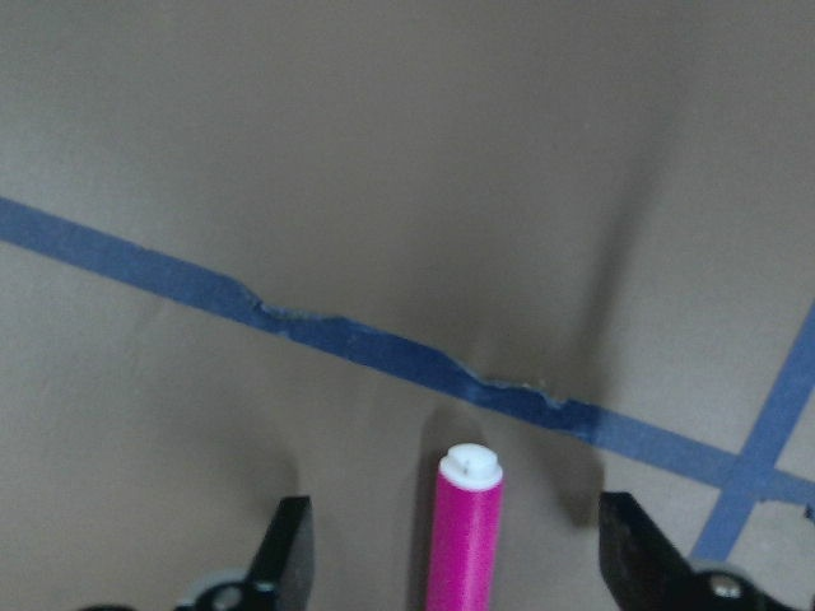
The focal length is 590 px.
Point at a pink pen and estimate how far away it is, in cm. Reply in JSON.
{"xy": [471, 476], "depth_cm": 13.7}
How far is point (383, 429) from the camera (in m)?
0.148
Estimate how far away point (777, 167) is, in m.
0.135
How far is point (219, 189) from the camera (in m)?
0.137
